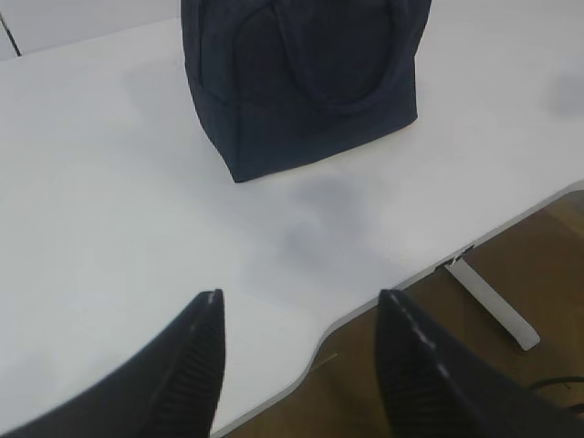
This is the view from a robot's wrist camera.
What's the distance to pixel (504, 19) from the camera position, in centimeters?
Roughly 65.4 cm.
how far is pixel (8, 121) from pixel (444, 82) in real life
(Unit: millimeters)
Roughly 510 mm in a straight line.
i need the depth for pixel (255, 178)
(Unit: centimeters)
Pixel (255, 178) sits about 44.1 cm away.
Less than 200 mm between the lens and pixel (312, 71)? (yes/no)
No.
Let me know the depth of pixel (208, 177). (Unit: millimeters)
It's about 447 mm away.
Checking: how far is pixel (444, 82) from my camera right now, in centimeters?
The depth is 55.2 cm.
